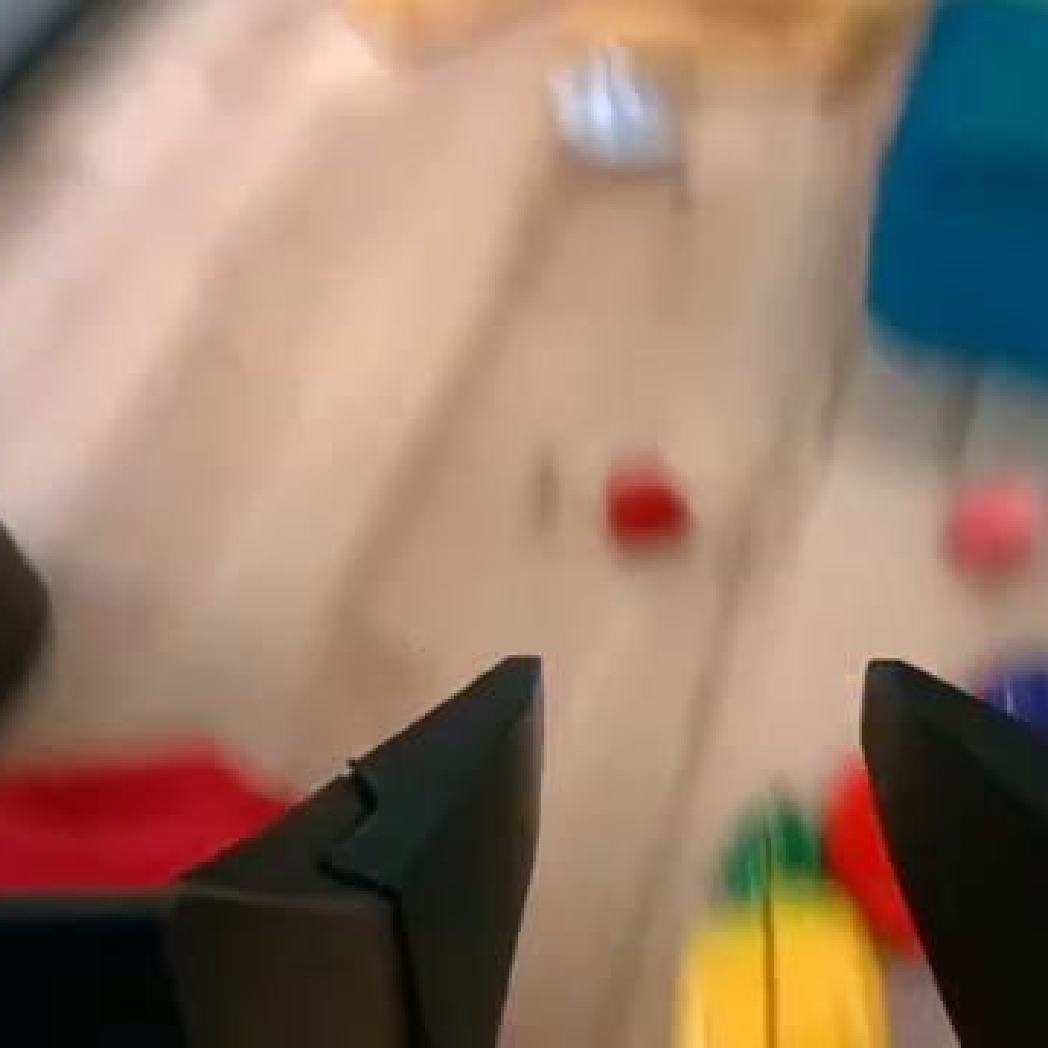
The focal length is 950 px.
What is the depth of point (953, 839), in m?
0.083
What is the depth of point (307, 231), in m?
0.393
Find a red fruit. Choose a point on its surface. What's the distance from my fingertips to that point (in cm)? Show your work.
Where the fingertips would meet: at (707, 700), depth ≈ 11.0 cm
Red fruit: at (860, 868), depth ≈ 24.3 cm
Ahead = object depth - fingertip depth = 24.3 - 11.0 = 13.3 cm
Right of the fingertips ≈ 5.2 cm
Down from the fingertips ≈ 6.7 cm
Distance = sqrt(ahead^2 + right^2 + down^2) = sqrt(13.3^2 + 5.2^2 + 6.7^2) = 15.8 cm
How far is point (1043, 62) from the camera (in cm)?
34.2
